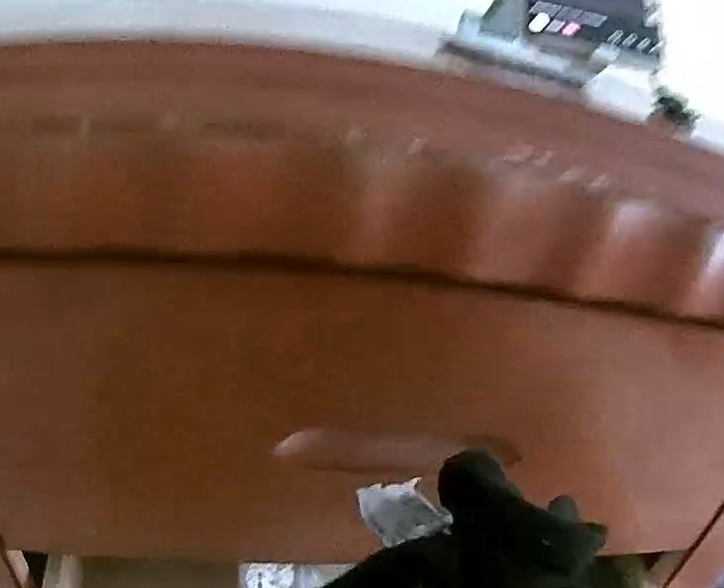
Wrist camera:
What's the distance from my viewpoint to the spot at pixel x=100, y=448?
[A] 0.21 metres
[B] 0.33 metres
A
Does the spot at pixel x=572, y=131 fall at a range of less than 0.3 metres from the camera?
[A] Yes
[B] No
A
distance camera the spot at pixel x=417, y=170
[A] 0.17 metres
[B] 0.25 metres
A
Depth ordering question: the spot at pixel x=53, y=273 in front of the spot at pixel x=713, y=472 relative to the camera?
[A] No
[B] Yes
B
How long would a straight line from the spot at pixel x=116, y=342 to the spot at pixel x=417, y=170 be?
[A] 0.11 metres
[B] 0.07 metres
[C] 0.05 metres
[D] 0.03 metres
A
